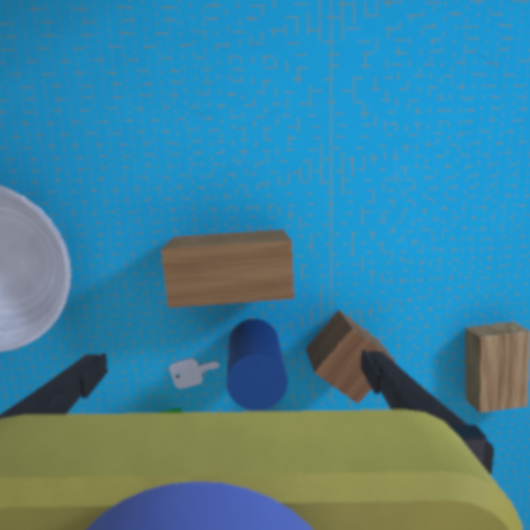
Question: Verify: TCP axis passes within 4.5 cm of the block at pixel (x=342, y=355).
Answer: nope

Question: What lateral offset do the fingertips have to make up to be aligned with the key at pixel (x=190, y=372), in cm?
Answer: 5.3 cm left

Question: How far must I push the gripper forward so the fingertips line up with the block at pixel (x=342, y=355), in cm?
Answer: 16.8 cm

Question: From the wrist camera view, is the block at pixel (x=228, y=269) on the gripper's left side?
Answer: yep

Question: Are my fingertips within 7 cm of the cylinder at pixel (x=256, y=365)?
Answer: nope

